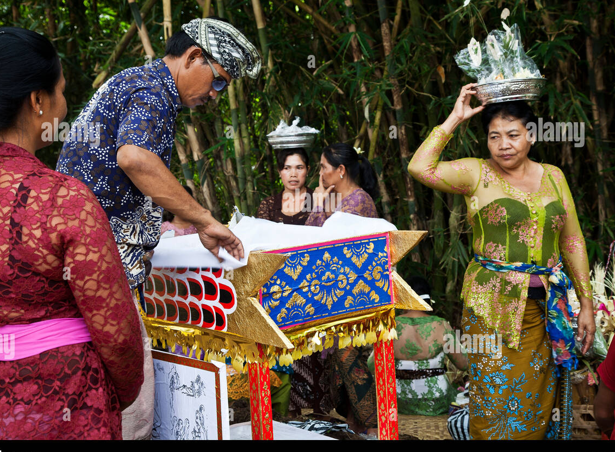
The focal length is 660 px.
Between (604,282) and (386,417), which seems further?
(604,282)

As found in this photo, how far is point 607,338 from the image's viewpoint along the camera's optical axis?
2808mm

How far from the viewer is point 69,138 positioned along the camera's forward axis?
1.94 m

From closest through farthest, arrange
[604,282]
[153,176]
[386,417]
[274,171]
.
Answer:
[153,176], [386,417], [604,282], [274,171]

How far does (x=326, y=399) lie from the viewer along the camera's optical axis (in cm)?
361

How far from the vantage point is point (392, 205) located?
4.21 metres

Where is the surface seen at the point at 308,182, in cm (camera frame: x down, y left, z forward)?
(-28, 0, 437)

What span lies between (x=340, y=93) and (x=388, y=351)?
86.7 inches

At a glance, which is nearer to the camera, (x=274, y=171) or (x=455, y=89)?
(x=455, y=89)

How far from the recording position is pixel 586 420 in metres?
2.74

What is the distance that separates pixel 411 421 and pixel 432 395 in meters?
0.18

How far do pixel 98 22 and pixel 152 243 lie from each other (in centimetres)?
362

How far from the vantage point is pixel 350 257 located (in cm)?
209

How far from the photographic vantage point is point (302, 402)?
11.8 feet

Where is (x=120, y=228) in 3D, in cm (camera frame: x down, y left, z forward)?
(1, 54, 192)

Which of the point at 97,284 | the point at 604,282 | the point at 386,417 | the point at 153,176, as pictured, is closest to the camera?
the point at 97,284

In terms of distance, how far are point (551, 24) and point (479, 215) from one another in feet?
4.49

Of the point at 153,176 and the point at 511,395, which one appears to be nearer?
the point at 153,176

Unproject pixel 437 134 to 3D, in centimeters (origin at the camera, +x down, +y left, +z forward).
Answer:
(-35, -49, 252)

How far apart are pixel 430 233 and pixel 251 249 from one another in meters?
2.32

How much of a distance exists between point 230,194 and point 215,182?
40 cm

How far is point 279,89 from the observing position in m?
4.02

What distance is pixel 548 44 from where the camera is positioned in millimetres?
3043
